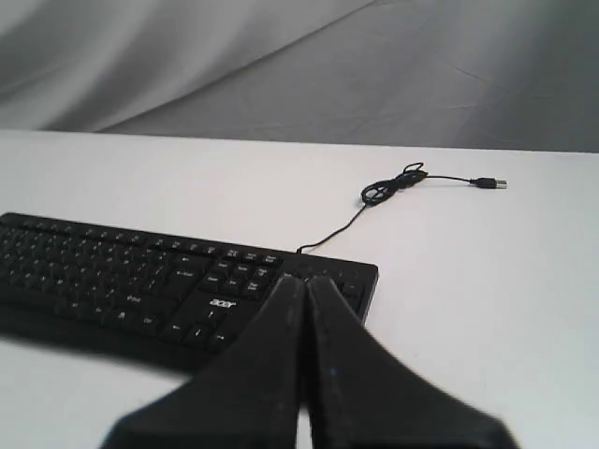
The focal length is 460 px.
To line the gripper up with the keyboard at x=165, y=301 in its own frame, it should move 0.11m left and 0.13m down.
